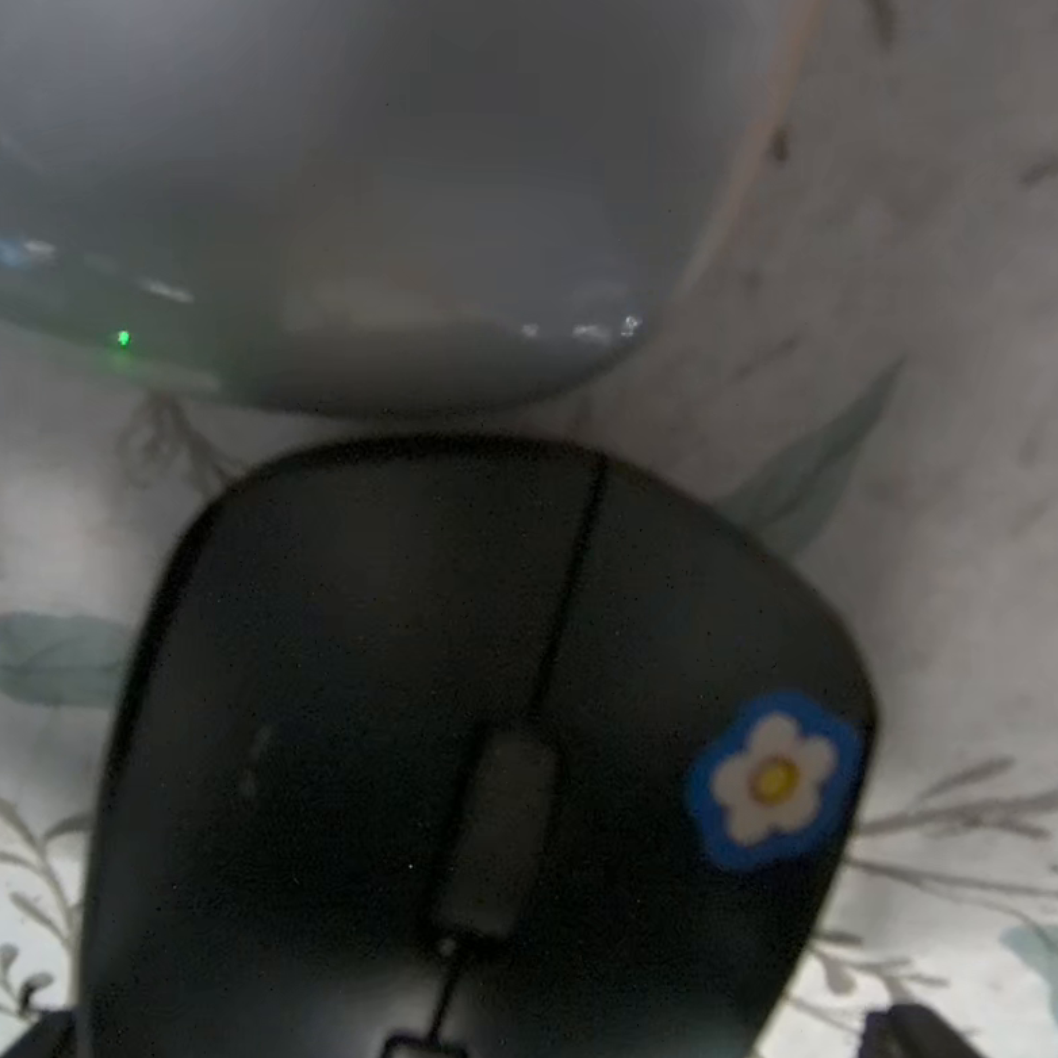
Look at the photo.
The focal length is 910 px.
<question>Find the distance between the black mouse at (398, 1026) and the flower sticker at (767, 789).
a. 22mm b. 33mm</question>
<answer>b</answer>
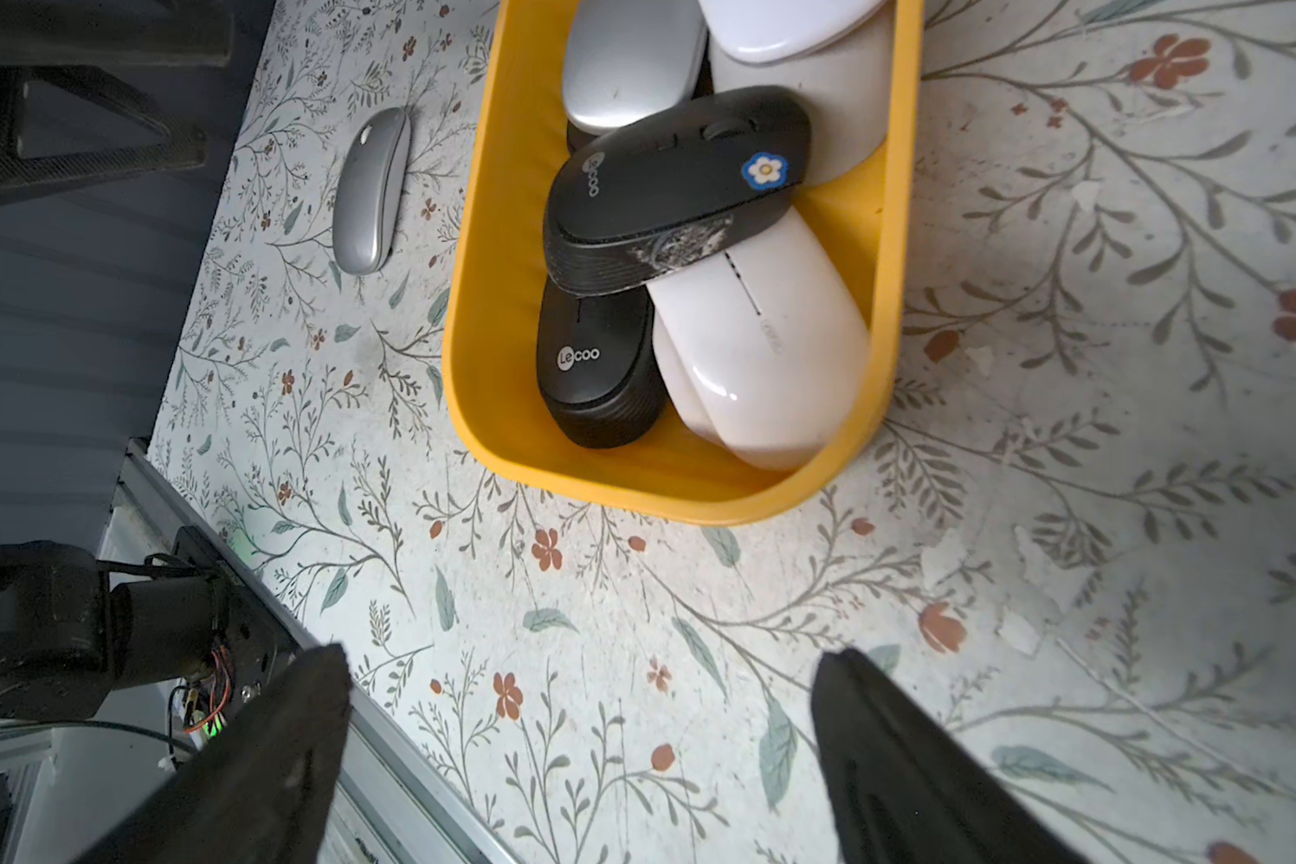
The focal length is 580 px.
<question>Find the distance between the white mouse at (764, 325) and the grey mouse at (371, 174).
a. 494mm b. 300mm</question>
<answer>b</answer>
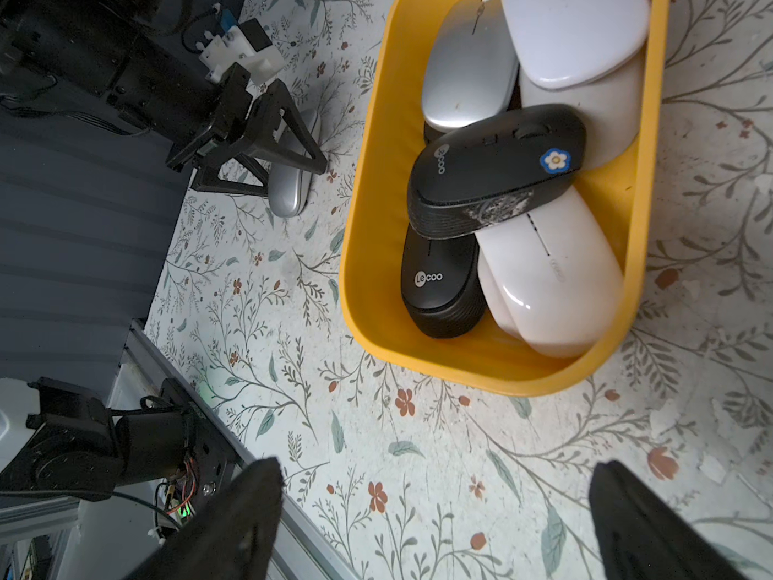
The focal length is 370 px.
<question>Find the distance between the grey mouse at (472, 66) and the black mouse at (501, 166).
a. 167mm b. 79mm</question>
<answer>b</answer>
